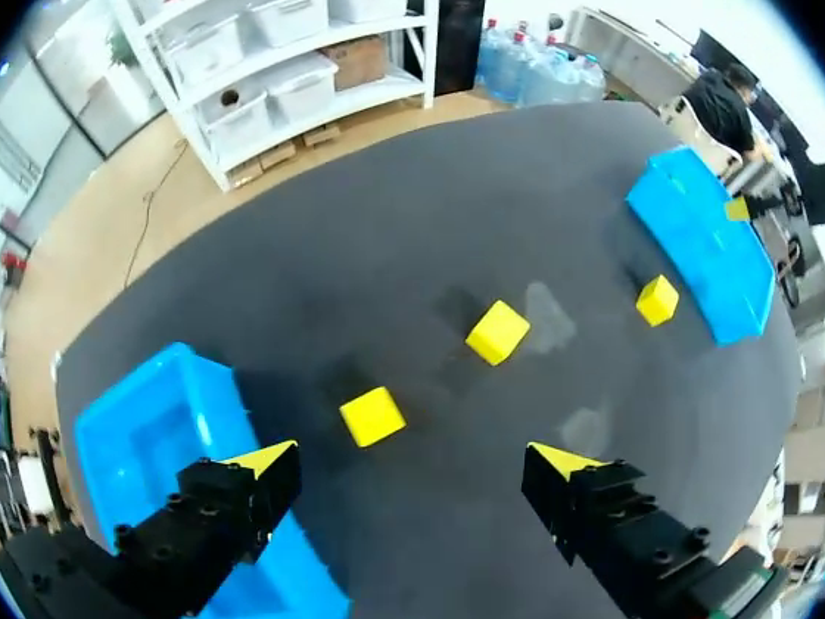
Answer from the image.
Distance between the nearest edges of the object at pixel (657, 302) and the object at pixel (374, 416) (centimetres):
23.9
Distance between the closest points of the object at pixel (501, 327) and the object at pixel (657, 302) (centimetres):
13.5
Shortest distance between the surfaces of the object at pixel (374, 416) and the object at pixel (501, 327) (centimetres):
6.9
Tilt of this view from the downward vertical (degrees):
21
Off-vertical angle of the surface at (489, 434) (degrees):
90
